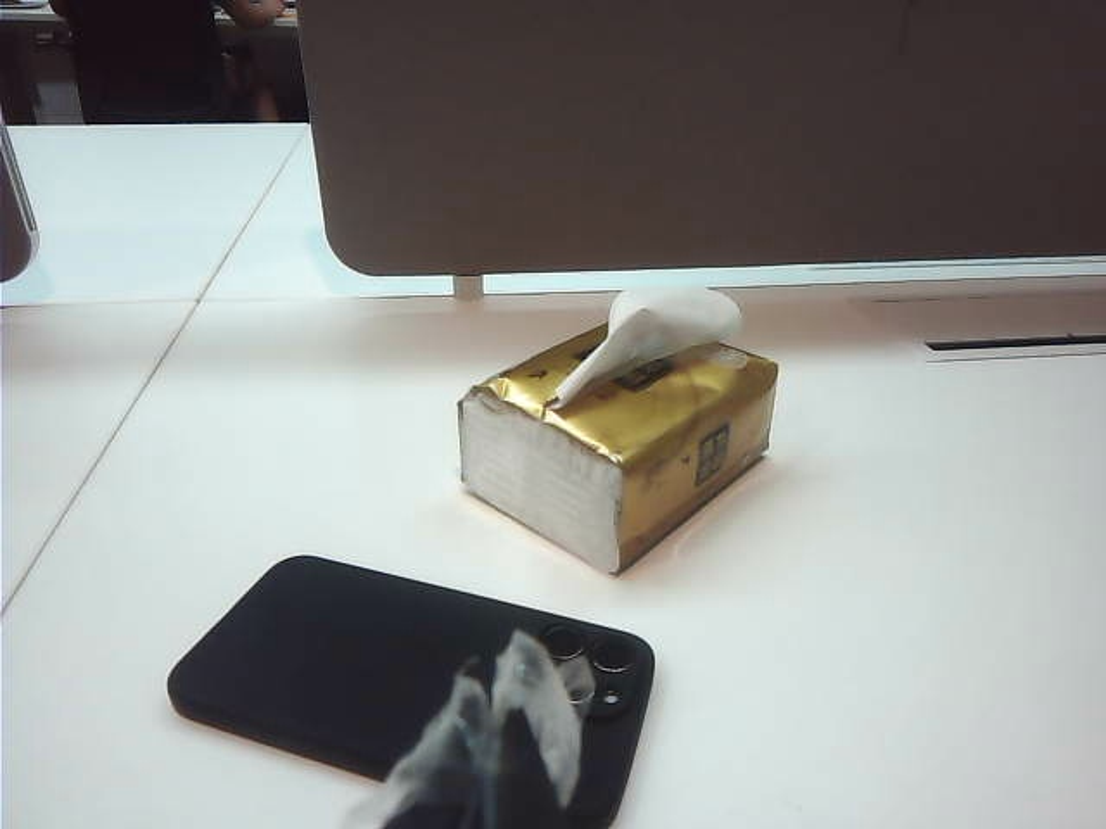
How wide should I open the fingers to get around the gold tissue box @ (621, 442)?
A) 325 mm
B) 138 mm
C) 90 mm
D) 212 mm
B

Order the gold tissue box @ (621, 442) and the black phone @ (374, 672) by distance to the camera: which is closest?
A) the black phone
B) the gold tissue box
A

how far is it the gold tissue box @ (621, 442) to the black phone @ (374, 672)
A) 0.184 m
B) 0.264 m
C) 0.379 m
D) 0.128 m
D

